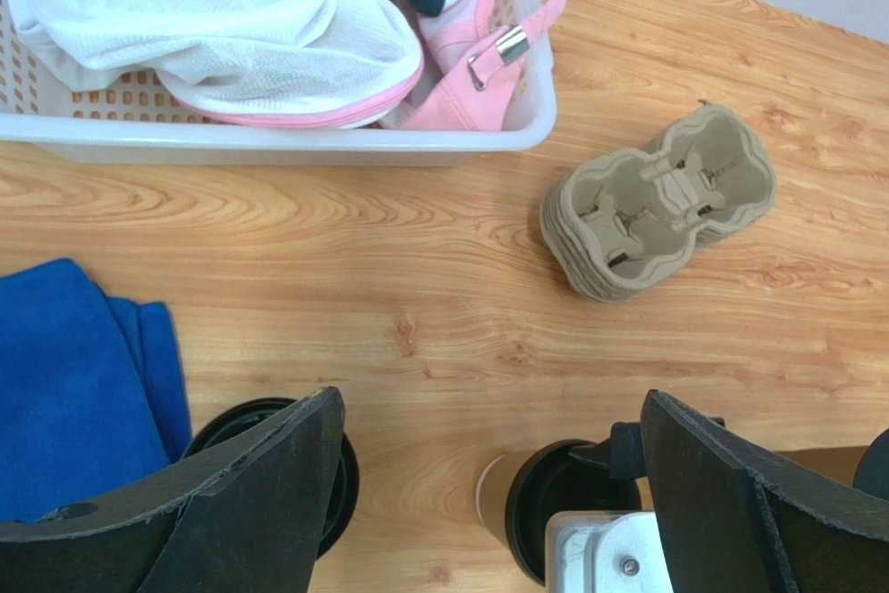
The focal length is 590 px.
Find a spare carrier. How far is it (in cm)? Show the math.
Position in the image: (661, 196)
Edges: (627, 148), (691, 257)
Size in the image = √((691 − 627)² + (257 − 148)²) = 126 px
Physical size ≈ 9.7 cm
Distance from the camera = focal length × physical size ÷ size in the image = 590 × 9.7 ÷ 126 = 45.4 cm
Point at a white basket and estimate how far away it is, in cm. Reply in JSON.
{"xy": [316, 140], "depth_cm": 32.9}
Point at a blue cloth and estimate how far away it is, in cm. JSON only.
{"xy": [31, 378], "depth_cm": 31.6}
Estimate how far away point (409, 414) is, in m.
0.423
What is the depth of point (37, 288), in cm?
33.1
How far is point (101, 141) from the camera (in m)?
0.290
